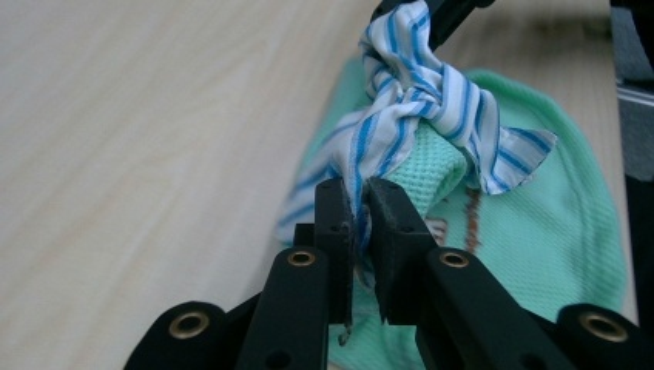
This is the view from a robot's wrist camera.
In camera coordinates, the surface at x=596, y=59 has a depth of 9.2 in.
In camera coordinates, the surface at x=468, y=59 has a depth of 9.2 in.
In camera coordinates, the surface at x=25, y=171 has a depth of 7.4 in.
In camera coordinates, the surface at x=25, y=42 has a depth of 9.8 in.
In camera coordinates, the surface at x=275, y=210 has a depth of 6.9 in.
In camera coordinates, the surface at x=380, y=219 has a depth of 3.3 in.
